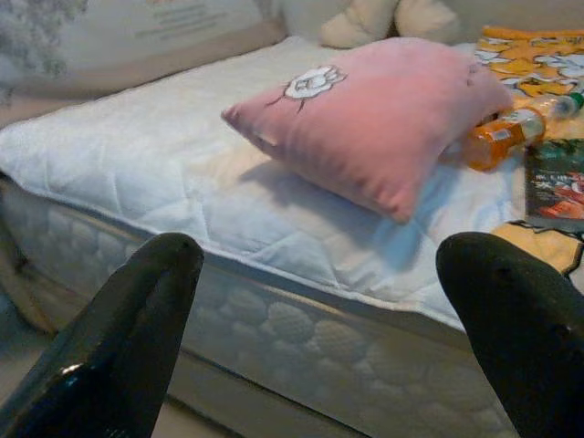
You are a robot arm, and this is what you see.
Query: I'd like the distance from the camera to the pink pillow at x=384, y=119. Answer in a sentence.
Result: Relative to the camera, the pink pillow at x=384, y=119 sits at a depth of 36.6 cm.
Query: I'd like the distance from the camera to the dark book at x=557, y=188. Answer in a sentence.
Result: Relative to the camera, the dark book at x=557, y=188 sits at a depth of 38.6 cm.
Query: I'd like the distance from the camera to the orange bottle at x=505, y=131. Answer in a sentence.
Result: Relative to the camera, the orange bottle at x=505, y=131 sits at a depth of 44.9 cm.
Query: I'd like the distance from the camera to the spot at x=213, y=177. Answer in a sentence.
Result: Relative to the camera, the spot at x=213, y=177 sits at a depth of 52.9 cm.
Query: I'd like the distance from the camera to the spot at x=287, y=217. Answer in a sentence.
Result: Relative to the camera, the spot at x=287, y=217 sits at a depth of 44.5 cm.
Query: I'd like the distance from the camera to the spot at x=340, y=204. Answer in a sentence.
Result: Relative to the camera, the spot at x=340, y=204 sits at a depth of 43.7 cm.
